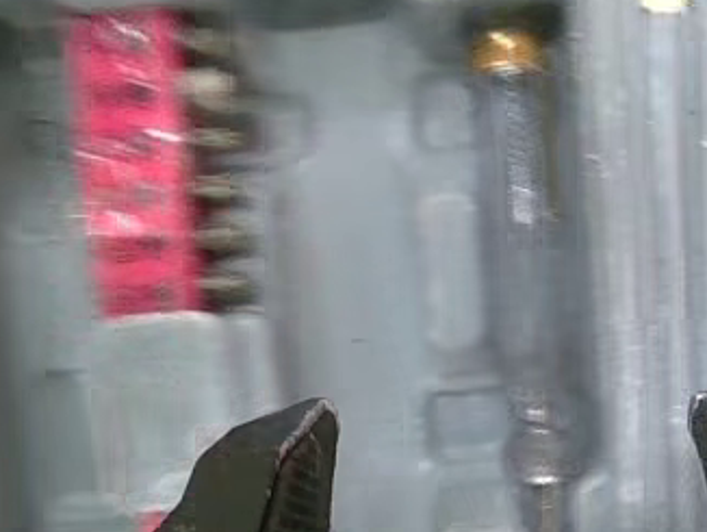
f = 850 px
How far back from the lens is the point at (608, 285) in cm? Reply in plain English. Seen from the camera, the point at (608, 285) lies at a depth of 13.0 cm.
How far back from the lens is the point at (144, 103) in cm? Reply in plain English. Seen from the camera, the point at (144, 103) lies at a depth of 14.2 cm.
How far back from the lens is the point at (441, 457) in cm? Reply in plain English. Seen from the camera, the point at (441, 457) lies at a depth of 14.2 cm.
